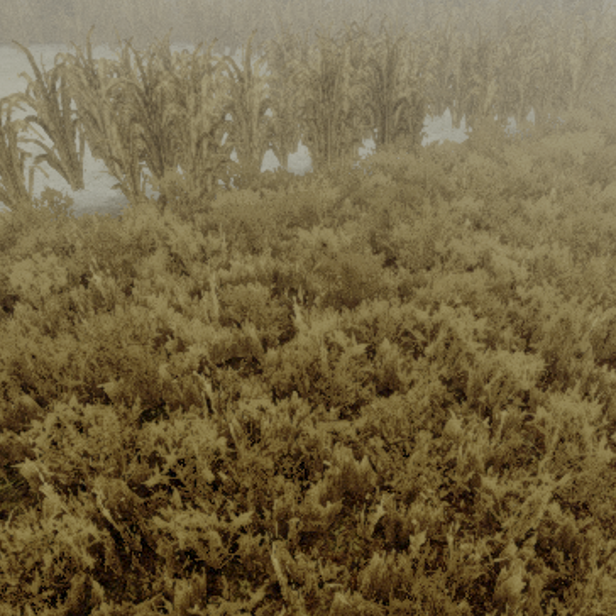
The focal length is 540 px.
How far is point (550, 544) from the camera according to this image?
311cm

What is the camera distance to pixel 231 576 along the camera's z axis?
3062 mm

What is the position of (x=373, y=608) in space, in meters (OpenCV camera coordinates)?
(0.35, 1.59, 2.65)

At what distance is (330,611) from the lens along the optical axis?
2.72m

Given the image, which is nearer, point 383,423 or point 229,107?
point 383,423

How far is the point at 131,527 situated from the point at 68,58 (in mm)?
7727

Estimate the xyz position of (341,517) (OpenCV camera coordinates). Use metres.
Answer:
(0.22, 1.39, 3.41)

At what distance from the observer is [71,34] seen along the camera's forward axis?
72.1 feet

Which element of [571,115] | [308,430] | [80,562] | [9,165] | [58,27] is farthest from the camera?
[58,27]

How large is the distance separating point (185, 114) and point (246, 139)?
1633 mm

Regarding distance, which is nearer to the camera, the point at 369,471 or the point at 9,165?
the point at 369,471

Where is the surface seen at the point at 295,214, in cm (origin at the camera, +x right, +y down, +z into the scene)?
(-12, -104, 652)

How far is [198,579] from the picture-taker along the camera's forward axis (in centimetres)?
272

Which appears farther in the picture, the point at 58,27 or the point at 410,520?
the point at 58,27

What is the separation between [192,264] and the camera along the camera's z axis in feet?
20.4

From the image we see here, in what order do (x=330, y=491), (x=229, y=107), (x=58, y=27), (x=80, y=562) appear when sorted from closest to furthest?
1. (x=80, y=562)
2. (x=330, y=491)
3. (x=229, y=107)
4. (x=58, y=27)

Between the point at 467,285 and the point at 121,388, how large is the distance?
310 cm

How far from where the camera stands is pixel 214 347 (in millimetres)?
4795

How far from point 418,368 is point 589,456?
5.03 ft

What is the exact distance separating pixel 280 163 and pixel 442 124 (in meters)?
5.03

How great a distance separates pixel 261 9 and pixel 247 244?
17.9 m

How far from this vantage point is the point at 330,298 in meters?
5.63

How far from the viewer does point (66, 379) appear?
417 centimetres
